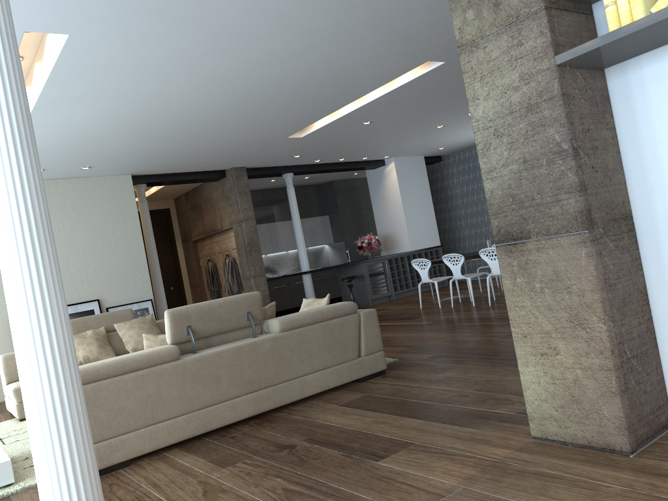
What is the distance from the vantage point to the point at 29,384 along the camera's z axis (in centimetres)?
182

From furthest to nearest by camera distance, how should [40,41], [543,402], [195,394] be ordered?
1. [40,41]
2. [195,394]
3. [543,402]

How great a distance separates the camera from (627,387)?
2.56 meters

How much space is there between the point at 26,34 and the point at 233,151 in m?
4.37

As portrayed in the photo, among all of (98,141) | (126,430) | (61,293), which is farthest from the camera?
(98,141)

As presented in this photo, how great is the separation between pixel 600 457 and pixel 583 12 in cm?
205

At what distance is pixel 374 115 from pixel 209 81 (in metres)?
3.24

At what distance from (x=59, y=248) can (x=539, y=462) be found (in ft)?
25.2

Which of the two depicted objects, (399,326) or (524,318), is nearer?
(524,318)

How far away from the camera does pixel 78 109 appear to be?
225 inches

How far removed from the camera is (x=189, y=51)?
4808 millimetres

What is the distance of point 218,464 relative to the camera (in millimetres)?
3479

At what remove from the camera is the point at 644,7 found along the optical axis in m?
2.27

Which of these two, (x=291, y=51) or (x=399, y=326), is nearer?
(x=291, y=51)

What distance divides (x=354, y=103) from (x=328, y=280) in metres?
6.72

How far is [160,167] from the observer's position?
9097 millimetres

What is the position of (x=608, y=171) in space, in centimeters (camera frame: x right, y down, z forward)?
(128, -37, 269)

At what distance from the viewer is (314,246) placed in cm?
1426

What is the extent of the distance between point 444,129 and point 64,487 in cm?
948

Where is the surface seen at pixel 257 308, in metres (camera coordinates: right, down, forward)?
(-0.61, 0.46, 4.62)

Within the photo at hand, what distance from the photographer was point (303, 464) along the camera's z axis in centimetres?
319

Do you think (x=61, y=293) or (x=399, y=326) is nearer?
(x=61, y=293)

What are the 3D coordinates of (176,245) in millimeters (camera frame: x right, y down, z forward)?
(-3399, -106, 12483)
